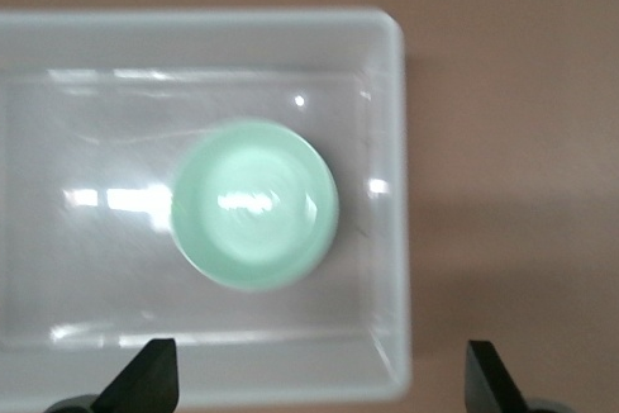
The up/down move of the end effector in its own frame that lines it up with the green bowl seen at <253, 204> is 26 millimeters up.
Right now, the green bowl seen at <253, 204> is 244 millimeters from the gripper tips.
